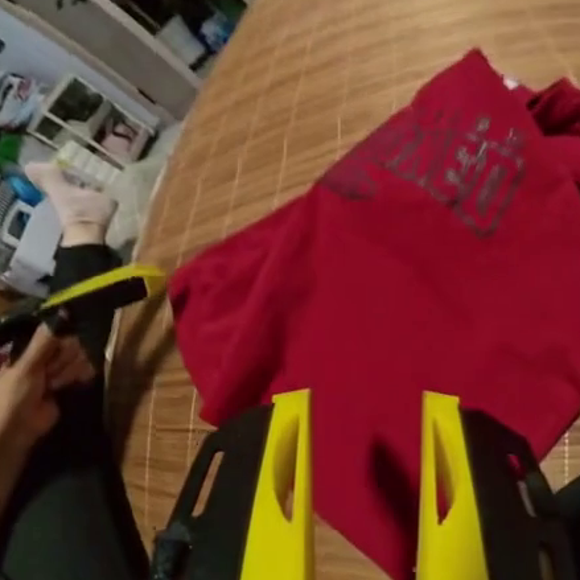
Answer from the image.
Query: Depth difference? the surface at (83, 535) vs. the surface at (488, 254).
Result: 9.3 cm.
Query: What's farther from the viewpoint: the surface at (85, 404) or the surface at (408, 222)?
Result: The surface at (85, 404).
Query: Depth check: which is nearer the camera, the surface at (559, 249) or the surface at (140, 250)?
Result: The surface at (559, 249).
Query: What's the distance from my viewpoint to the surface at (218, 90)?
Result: 77.2 cm.
